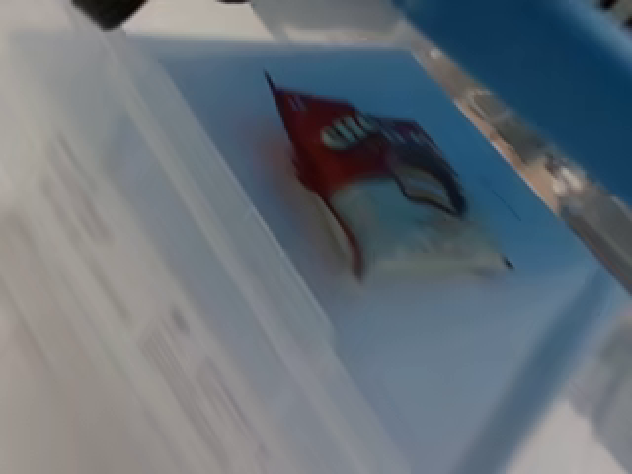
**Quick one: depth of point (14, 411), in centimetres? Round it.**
28 centimetres

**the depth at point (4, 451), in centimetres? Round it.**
27 centimetres

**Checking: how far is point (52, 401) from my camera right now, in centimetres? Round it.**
29 centimetres

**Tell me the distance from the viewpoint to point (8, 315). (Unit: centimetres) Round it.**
30 centimetres

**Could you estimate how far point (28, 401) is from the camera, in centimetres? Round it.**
29 centimetres

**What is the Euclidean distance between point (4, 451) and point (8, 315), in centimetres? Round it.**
7 centimetres

